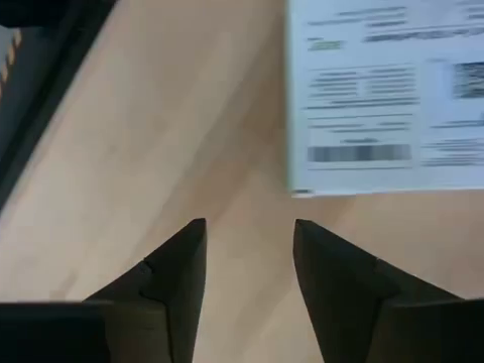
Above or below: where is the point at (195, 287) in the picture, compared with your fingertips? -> Below.
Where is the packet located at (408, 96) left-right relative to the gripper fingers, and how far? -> 5.6 centimetres to the right.
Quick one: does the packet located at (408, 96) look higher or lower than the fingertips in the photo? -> Higher.
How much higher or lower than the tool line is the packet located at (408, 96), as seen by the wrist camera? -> 4.3 centimetres up.
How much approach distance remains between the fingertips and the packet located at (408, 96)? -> ~2.7 centimetres.
